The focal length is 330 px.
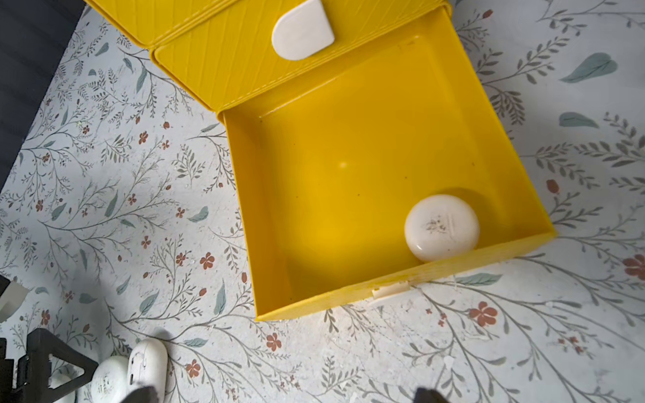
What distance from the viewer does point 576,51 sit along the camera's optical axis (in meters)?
0.277

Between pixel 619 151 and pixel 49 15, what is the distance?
0.795 m

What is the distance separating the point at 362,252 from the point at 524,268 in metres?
0.113

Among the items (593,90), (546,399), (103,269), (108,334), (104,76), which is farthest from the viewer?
(104,76)

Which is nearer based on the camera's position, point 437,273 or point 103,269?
point 437,273

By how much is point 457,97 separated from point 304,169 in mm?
138

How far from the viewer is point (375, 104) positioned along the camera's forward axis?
0.314m

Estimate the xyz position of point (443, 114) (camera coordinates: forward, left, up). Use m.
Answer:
(0.293, -0.098, 0.067)

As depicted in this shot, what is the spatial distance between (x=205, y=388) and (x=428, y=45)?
0.353 metres

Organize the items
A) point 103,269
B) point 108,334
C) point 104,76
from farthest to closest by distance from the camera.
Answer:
point 104,76 > point 103,269 > point 108,334

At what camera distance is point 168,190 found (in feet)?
1.234

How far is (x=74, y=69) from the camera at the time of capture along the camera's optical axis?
1.737ft

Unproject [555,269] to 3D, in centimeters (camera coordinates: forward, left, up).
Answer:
(23.9, -15.5, -4.3)

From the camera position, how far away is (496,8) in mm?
308

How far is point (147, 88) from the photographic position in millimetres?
444

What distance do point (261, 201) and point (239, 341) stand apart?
123mm

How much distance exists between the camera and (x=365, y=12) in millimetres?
225

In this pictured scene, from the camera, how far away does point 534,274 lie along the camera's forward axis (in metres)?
0.242

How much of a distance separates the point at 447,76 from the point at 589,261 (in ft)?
0.524

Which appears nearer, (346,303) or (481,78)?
(346,303)

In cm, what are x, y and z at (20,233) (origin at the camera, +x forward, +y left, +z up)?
(45.4, 46.2, -4.6)

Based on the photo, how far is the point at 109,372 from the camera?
0.997 ft

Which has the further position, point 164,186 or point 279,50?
point 164,186
